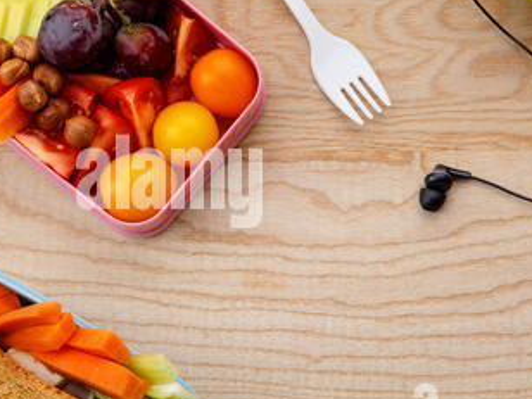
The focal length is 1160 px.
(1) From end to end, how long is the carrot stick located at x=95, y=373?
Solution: 5.3 cm
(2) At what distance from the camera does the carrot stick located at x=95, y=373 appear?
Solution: 50.7 cm
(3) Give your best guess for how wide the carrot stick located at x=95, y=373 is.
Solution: 1.4 cm
